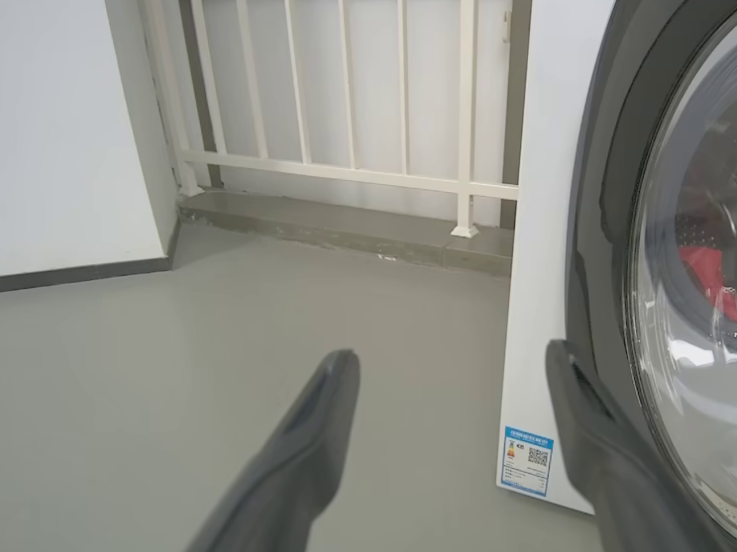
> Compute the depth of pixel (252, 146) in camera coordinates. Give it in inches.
64.0
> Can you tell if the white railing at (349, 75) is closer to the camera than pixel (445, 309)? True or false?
false
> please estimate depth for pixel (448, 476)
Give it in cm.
69.4
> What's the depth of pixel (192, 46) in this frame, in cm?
156.2
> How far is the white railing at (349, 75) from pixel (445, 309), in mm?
676
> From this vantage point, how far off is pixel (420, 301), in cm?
118.3
